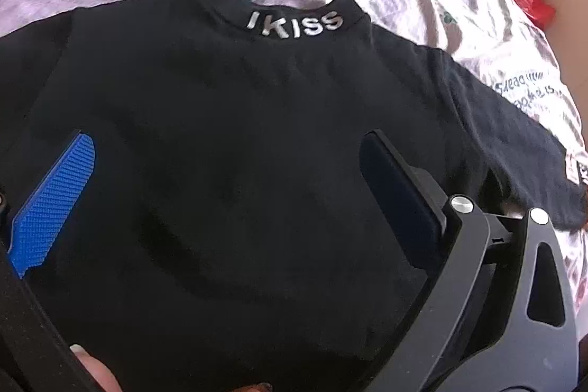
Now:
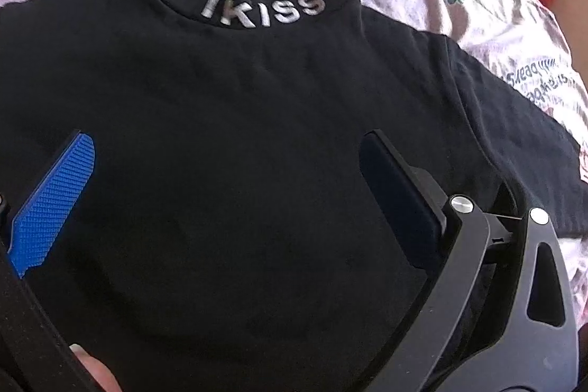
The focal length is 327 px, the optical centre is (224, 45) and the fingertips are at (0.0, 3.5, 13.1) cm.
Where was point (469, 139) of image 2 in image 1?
[460, 133]
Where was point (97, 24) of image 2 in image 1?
[163, 29]
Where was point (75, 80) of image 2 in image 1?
[147, 74]
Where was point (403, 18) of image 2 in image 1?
[405, 34]
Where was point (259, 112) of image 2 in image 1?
[294, 103]
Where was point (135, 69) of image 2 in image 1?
[196, 66]
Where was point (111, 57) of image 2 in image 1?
[176, 57]
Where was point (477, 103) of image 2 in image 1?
[468, 105]
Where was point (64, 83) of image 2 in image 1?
[137, 76]
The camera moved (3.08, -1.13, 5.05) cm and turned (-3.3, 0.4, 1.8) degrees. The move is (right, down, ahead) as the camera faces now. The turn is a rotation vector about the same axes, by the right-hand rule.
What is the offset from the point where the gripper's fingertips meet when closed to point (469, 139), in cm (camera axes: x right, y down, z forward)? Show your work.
Same point in image 1: (460, 133)
Lens distortion: noticeable, but triangulation still works here
Without the rotation = (460, 133) rotated by (3.3, -0.4, -1.8) degrees = (456, 105)
Parallax in y = 105 - 139 = -34 px
Pixels from centre = 105 - 45 = 60 px
Depth = (focal length * move down - pixels from centre * move ahead) / parallax = (327 * (-1.13) - 60 * 5.05) / (-34) = (-369.51 - 303) / (-34) = -672.51 / (-34) = 19.8 cm
Right of the camera ~ 19.6 cm
Down from the camera ~ 7.5 cm
From the fingertips = (right, down, depth) - fingertips = (19.6, 7.5, 19.8) - (0.0, 3.5, 13.1) = (19.6, 4.0, 6.7) cm
If I closed now, would that point be between the fingertips? no
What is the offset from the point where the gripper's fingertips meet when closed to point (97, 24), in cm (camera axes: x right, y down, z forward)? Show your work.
Same point in image 1: (163, 29)
Lens distortion: too large to triangulate
Depth by eye ~ 19.7 cm
Right of the camera ~ -8.1 cm
Down from the camera ~ -1.4 cm
From the fingertips = (right, down, depth) - fingertips = (-8.1, -1.4, 19.7) - (0.0, 3.5, 13.1) = (-8.1, -4.9, 6.6) cm
If I closed now, would that point be between the fingertips? no
